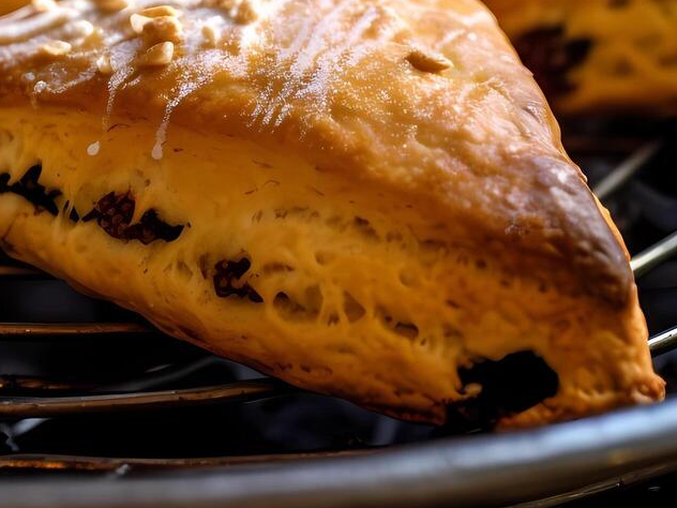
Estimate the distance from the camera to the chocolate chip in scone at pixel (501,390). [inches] approx. 7.6 in
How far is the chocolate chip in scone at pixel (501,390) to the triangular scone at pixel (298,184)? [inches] approx. 1.3 in
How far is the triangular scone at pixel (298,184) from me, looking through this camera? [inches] approx. 7.9 in
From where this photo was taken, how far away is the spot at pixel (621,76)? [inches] approx. 9.9 in
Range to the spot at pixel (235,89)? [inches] approx. 8.1 in
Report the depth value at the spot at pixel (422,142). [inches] approx. 7.8 in
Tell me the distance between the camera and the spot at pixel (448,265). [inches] approx. 7.6 in
